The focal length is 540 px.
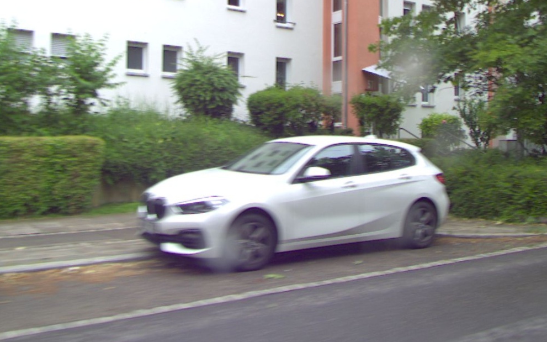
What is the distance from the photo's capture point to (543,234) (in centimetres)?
799

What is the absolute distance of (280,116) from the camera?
15009 millimetres

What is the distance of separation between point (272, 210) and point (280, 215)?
15cm

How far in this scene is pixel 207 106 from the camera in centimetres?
1531

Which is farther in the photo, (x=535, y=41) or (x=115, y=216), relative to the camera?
(x=115, y=216)

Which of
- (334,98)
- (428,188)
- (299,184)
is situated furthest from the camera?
(334,98)

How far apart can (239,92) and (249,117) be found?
0.80 metres

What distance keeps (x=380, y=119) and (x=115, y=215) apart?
9.80 m

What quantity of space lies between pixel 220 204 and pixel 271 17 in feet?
50.9

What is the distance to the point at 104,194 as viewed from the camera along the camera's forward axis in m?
12.4

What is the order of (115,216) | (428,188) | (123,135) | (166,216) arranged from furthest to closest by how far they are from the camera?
(123,135) > (115,216) > (428,188) > (166,216)

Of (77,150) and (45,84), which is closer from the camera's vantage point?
(77,150)

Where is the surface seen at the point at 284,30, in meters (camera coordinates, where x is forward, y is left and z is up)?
(20.61, -0.40, 5.17)

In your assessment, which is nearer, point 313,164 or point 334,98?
point 313,164

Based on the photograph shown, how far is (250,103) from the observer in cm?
1622

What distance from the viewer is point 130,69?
56.0ft

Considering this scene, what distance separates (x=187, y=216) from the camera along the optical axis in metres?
5.73

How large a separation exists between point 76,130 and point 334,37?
12770 millimetres

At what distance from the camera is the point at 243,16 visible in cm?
1952

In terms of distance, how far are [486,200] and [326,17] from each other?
13.2m

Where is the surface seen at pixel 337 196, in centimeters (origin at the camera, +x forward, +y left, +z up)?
(664, -75, -29)

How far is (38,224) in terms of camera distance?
30.8 feet

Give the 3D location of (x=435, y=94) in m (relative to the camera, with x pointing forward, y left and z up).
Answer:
(24.14, -7.00, 3.21)
